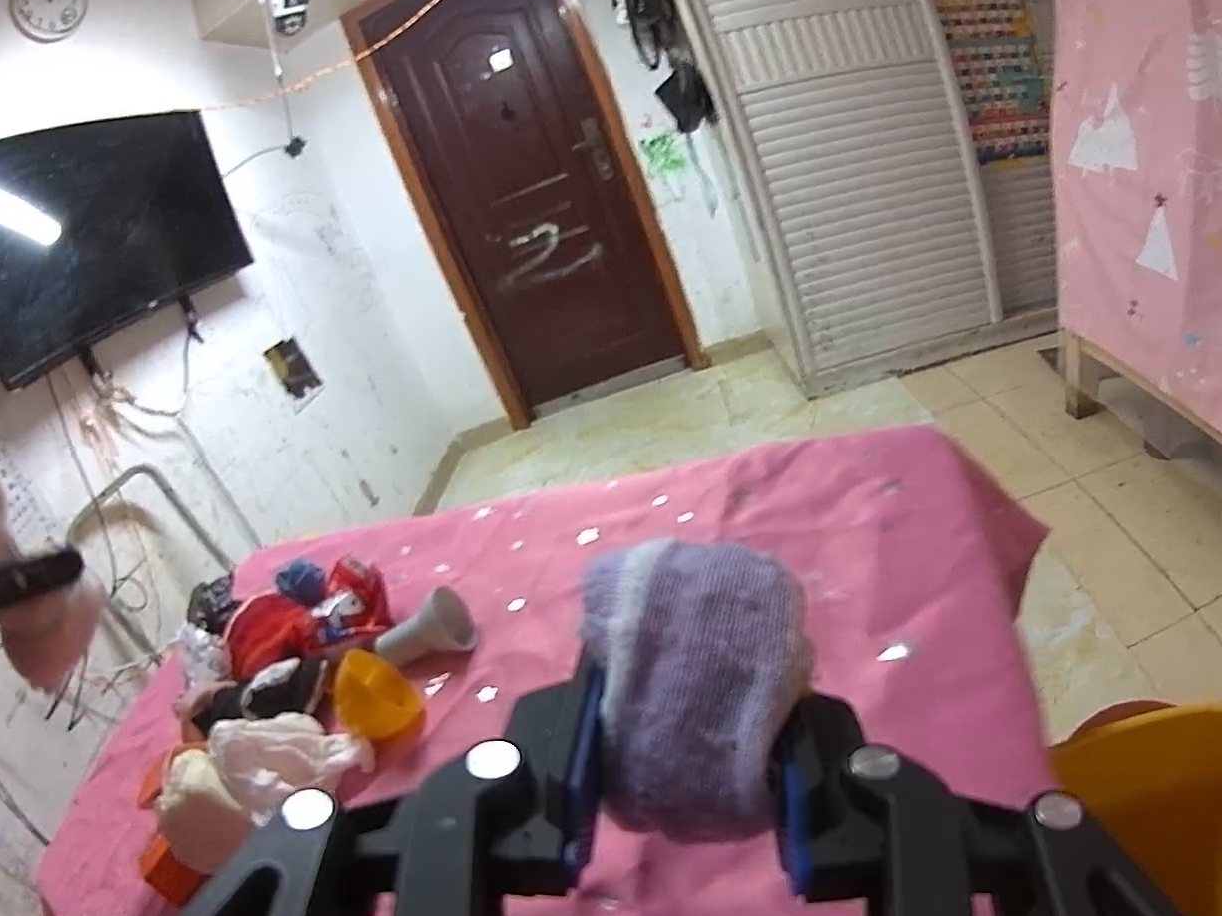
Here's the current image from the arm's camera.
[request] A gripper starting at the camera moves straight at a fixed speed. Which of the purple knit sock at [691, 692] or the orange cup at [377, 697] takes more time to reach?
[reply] The orange cup
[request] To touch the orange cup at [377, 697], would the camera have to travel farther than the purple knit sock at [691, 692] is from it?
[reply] Yes
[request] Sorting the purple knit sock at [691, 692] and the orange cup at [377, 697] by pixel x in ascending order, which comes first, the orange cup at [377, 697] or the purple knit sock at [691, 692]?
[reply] The orange cup
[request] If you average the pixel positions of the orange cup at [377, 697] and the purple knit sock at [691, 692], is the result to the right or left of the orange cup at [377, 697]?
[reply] Right
